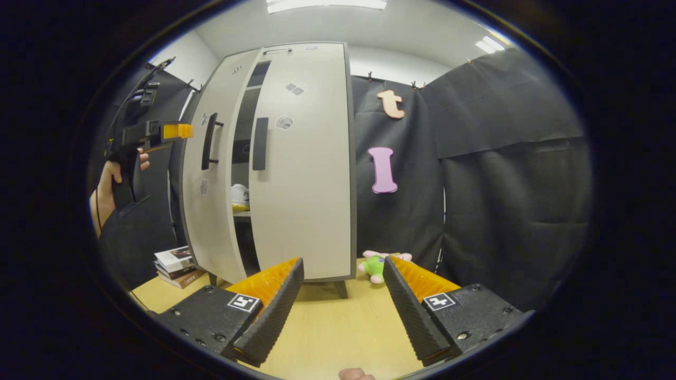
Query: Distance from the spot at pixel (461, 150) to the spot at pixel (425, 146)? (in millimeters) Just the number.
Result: 256
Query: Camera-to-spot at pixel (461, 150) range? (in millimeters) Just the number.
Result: 823
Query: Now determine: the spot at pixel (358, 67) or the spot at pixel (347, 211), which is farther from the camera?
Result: spot at pixel (358, 67)
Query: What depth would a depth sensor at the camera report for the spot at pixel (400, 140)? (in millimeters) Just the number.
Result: 989
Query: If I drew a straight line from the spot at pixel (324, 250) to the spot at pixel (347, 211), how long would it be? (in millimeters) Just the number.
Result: 128
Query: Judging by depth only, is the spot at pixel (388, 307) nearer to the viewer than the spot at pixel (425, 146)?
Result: Yes.
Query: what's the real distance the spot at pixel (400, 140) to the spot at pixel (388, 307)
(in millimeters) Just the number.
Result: 1017
